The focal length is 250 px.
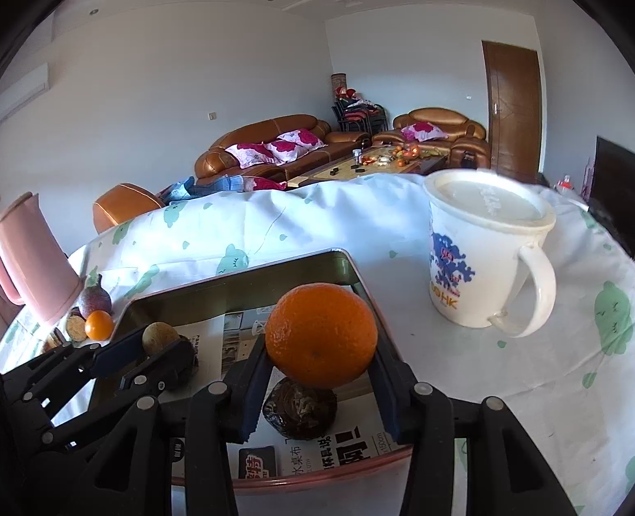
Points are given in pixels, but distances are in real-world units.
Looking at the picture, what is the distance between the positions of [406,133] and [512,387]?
134.03 inches

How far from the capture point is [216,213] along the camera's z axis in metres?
0.296

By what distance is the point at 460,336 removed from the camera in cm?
15.9

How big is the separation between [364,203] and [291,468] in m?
0.239

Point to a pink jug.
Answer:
(31, 255)

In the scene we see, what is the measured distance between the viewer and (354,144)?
298.1 cm

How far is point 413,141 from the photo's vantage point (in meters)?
2.732

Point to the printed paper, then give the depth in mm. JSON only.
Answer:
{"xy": [348, 439], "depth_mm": 111}

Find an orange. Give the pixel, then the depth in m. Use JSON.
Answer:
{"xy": [321, 335], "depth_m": 0.088}

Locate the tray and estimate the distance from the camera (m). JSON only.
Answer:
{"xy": [233, 280], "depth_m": 0.190}

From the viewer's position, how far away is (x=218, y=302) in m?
0.201

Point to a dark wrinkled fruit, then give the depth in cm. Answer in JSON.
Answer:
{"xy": [301, 409], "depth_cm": 11.2}

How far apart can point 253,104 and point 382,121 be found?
2.071 metres

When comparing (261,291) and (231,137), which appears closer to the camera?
(261,291)

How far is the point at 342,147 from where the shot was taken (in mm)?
2835

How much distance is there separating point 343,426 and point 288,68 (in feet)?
13.388

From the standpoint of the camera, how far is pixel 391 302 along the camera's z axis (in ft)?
0.656

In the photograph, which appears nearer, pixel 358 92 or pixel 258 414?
pixel 258 414

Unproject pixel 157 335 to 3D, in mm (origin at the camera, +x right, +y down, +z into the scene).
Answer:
(-99, 46, 127)

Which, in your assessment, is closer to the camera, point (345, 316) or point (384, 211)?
point (345, 316)

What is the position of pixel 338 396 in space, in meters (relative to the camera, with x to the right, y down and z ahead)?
(0.013, 0.085, 0.138)

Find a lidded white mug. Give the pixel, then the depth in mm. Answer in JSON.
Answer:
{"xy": [486, 260], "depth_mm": 124}

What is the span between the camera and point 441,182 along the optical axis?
0.527 ft
